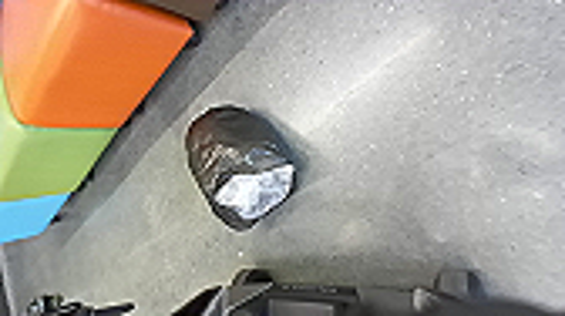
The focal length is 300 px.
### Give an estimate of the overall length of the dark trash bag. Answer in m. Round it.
0.34 meters

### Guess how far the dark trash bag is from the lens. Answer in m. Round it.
0.79 meters

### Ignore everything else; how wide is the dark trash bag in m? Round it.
0.21 meters

